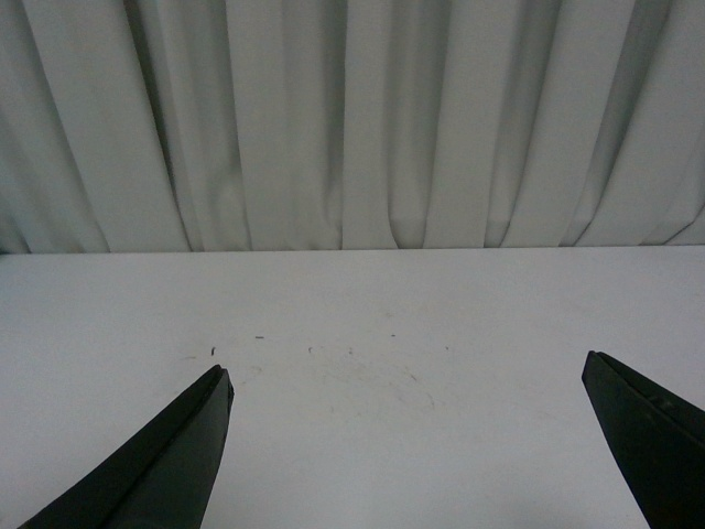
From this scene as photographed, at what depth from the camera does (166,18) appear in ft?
1.57

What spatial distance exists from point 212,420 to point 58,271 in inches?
29.13

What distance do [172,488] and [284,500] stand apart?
0.31 meters

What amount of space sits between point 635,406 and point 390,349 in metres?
0.43

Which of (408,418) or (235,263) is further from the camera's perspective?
(235,263)

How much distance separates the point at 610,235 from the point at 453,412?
0.39m

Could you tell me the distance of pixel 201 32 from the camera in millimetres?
488

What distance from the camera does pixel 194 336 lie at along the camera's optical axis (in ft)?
1.76

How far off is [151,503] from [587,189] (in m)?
0.65

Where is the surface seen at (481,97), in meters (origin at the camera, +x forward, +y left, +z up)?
(0.524, -0.155, 0.207)

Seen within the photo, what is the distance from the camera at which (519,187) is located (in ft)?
1.96

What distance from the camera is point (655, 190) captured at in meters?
0.60

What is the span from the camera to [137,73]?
0.50m

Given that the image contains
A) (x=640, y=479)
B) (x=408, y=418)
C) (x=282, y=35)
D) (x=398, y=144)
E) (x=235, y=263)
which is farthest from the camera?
(x=235, y=263)

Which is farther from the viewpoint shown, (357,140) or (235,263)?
(235,263)

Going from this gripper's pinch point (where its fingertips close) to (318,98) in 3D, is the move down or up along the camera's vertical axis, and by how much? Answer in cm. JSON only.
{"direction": "up", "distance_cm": 23.2}

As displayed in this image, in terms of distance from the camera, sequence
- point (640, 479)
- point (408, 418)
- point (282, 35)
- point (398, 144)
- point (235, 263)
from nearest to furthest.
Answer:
point (640, 479)
point (408, 418)
point (282, 35)
point (398, 144)
point (235, 263)

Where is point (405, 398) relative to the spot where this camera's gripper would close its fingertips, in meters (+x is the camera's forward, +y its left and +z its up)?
(0.335, -0.045, -0.105)

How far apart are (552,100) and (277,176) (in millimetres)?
360

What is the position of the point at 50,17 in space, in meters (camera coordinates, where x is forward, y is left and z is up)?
(0.473, 0.329, 0.275)

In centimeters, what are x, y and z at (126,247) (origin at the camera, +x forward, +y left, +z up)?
(62.4, 32.5, 3.2)

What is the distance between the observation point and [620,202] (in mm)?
601

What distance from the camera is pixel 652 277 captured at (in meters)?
0.67

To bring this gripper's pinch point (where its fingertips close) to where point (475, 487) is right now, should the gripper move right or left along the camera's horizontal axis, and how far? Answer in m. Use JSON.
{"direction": "right", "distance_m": 0.092}

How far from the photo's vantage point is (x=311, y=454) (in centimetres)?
38.2

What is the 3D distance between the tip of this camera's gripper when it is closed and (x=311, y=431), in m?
0.33
